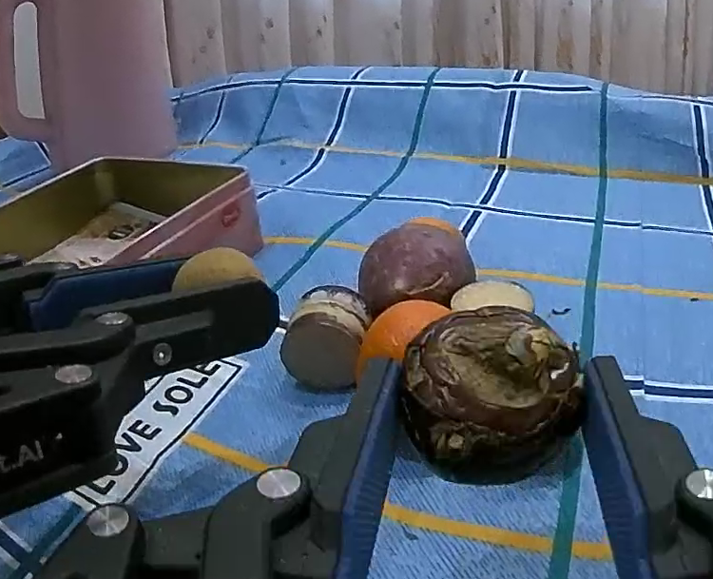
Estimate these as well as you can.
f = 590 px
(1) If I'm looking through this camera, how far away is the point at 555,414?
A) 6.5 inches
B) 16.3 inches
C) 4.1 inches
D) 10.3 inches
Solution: C
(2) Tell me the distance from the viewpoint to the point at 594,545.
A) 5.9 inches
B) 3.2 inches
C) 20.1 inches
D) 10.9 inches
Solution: A
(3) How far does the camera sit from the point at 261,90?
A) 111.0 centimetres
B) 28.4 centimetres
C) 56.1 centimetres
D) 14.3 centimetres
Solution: C
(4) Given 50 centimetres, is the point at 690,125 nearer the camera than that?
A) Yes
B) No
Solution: A
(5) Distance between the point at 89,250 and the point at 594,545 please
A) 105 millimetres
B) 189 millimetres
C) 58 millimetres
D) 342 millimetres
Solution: D
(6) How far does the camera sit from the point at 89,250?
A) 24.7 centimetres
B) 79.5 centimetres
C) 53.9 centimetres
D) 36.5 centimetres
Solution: D
